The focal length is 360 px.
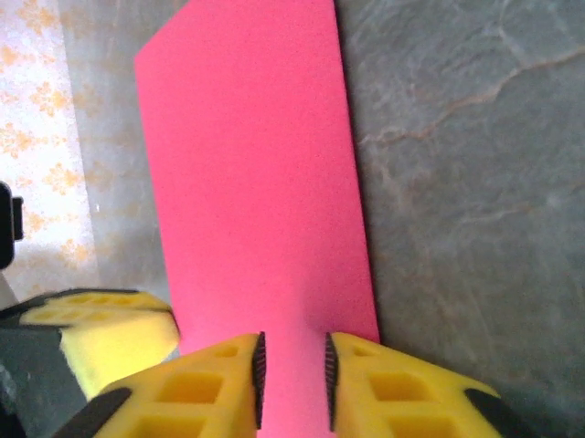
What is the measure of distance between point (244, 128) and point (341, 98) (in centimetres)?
3.6

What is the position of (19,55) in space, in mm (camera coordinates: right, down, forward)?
(-473, -276, 607)

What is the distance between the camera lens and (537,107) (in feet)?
0.178

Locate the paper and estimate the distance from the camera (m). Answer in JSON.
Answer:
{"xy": [256, 183], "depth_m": 0.108}

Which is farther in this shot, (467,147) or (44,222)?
(44,222)

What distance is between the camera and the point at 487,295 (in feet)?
0.213

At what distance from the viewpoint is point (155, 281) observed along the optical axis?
0.276 m

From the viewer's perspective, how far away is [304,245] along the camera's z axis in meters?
0.096

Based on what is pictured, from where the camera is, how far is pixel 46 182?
0.631 m

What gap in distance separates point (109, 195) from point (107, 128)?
86 mm

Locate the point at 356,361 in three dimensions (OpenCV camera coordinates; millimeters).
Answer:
(13, 30, 74)

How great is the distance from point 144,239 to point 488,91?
0.280 meters

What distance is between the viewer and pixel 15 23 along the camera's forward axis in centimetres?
60.3

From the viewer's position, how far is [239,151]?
113 mm

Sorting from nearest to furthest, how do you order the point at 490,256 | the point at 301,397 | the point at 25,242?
the point at 490,256 → the point at 301,397 → the point at 25,242

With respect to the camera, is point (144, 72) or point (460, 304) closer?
point (460, 304)

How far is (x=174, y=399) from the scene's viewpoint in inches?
2.80

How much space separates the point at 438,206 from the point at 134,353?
0.411ft
